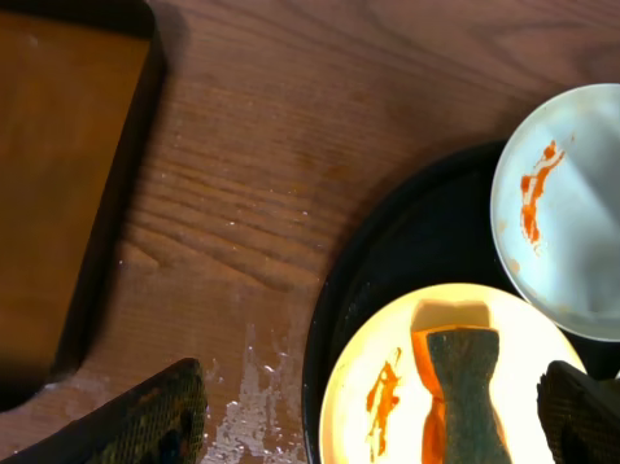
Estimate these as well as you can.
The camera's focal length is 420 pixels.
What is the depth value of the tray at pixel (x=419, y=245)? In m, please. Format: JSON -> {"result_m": 0.311}
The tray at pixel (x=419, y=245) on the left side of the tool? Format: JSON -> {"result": false}
